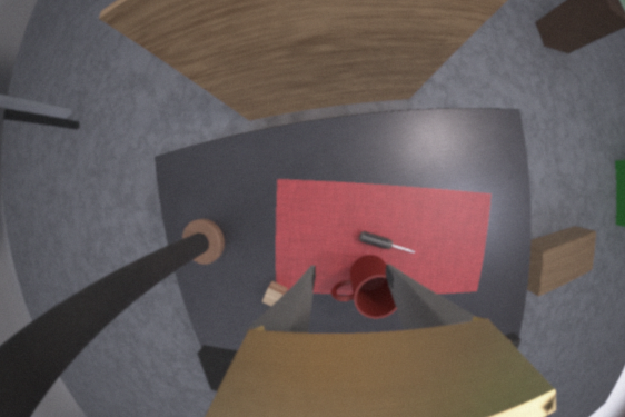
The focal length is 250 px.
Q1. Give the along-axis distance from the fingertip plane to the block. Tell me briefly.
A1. About 10.4 in, forward only.

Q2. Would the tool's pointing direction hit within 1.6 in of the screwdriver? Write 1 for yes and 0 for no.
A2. 0

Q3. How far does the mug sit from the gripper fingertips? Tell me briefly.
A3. 13.4 in in a straight line.

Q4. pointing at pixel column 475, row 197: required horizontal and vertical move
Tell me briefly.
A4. 10.8 in to the right and 0.8 in up, roughly.

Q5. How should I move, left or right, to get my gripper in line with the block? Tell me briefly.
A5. Left, judging by the image.

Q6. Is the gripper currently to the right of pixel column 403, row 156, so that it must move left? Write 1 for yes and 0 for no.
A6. 0

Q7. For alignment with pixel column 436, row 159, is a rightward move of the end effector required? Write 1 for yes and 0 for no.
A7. 1

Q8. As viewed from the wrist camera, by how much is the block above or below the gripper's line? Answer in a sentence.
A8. Moving 6.1 in down aligns it.

